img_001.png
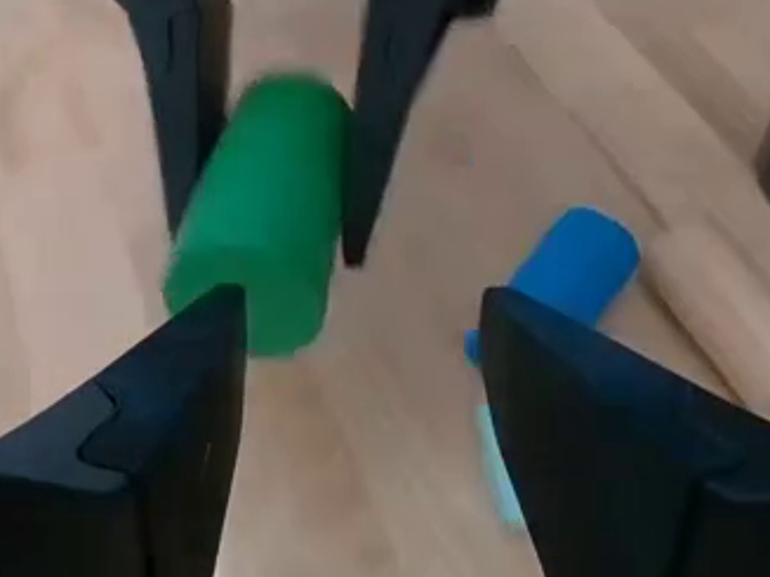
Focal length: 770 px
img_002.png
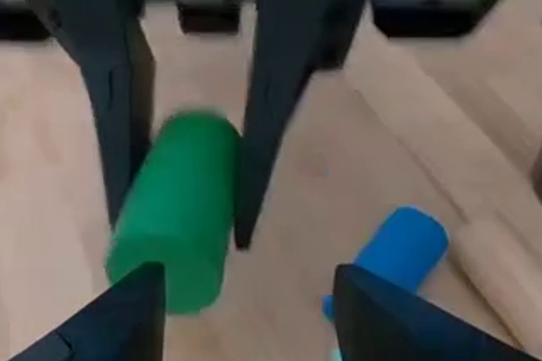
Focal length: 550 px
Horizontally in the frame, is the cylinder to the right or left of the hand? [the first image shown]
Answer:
left
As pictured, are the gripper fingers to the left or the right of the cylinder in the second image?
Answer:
right
